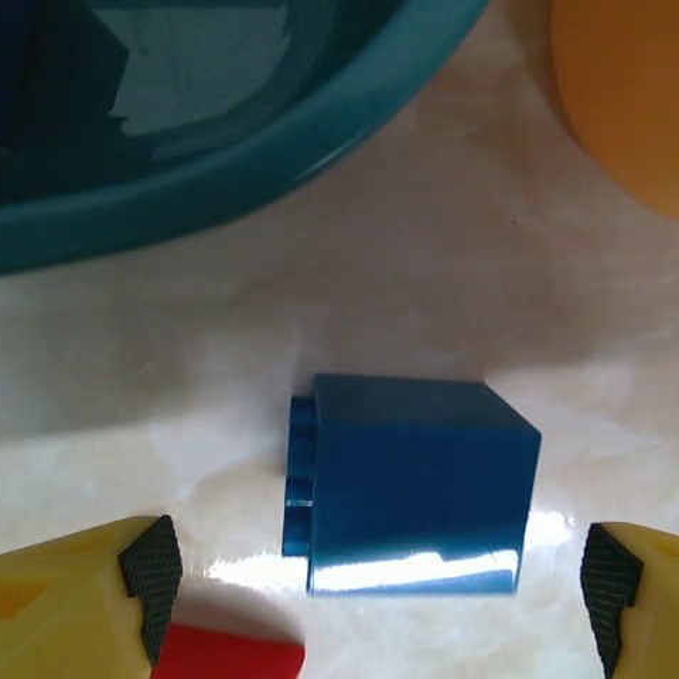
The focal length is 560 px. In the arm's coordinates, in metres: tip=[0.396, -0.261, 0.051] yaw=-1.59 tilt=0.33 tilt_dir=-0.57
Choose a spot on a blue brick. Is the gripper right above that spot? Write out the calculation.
Blue brick: at (408, 481)
Going straight down, the gripper lands at: (380, 544)
Offset right in the picture ≈ 0.005 m
Offset up in the picture ≈ 0.011 m
Picture right, in the arm's axes = (cos(yaw), sin(yaw)) = (cos(-1.59), sin(-1.59)) = (-0.019, -1.000)
Picture up, in the arm's axes = (-sin(yaw), cos(yaw)) = (1.000, -0.019)
Move = offset right * picture right + offset up * picture up = 0.005 * (-0.019, -1.000) + 0.011 * (1.000, -0.019) = (0.011, -0.005) m
Goal = tip + move = (0.396, -0.261) + (0.011, -0.005) = (0.407, -0.266) m
Distance to move = sqrt(0.011^2 + (-0.005)^2) = 0.012 m
Lined up (within 0.02 m)? 0.012 < 0.02, so yes
